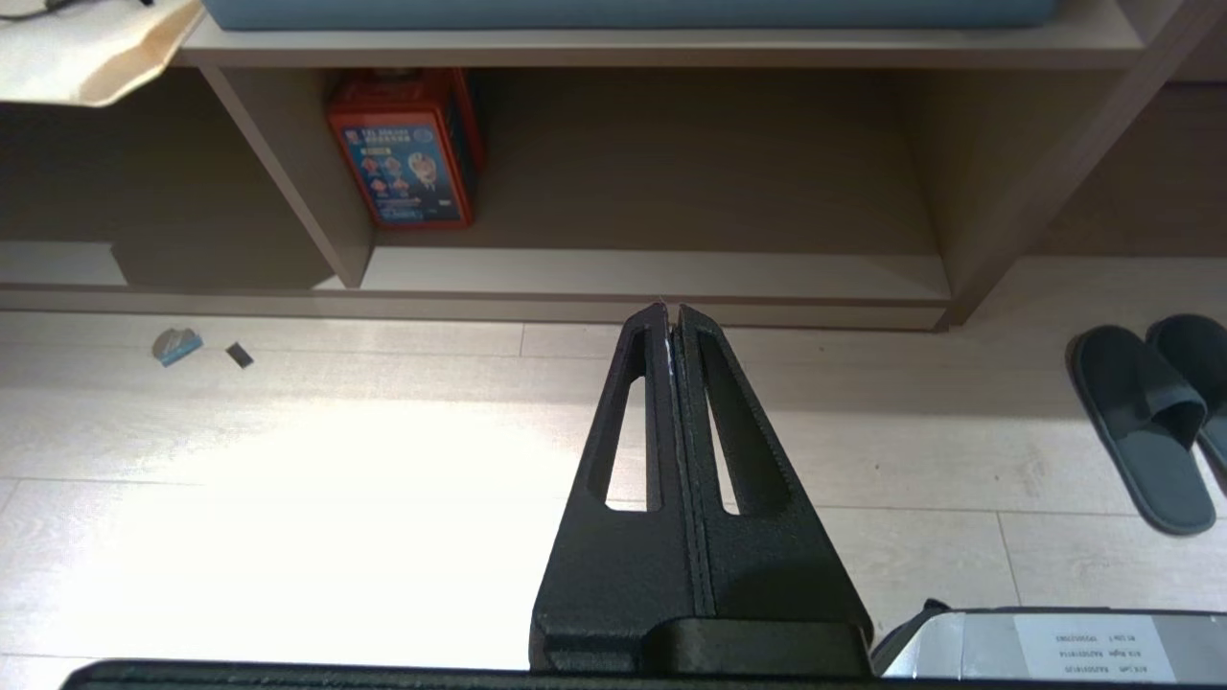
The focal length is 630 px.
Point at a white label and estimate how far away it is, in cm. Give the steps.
Pixel: (1079, 645)
Endpoints: (1021, 645), (1163, 649)
Size in pixels = √((1163 - 1021)² + (649 - 645)²) = 142 px
Physical size ≈ 9.9 cm
Depth = focal length · physical size / size in pixels = 630 · 9.9 / 142 = 43.9 cm
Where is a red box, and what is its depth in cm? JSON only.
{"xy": [394, 111], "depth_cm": 72.7}
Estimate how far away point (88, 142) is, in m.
0.97
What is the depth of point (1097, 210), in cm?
95.5
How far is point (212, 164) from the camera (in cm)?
94.4
